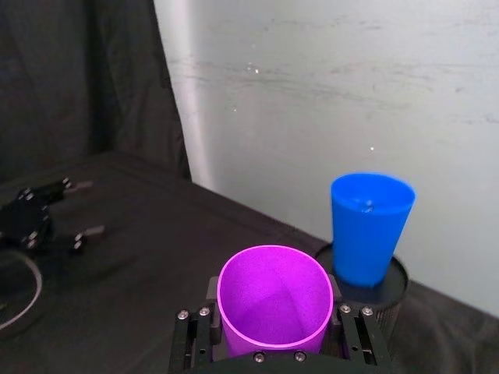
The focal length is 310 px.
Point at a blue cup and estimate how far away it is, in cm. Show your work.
Position in the image: (371, 202)
Edges: (373, 174), (373, 286)
Apparent size = 286 - 174 = 112 px
Physical size ≈ 9.6 cm
Distance = focal length * physical size / apparent size = 310 * 9.6 / 112 = 26.6 cm
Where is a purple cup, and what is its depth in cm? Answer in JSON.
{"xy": [274, 291], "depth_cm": 17.4}
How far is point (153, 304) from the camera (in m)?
0.372
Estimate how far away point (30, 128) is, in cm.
71.7
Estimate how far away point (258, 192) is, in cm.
97.0
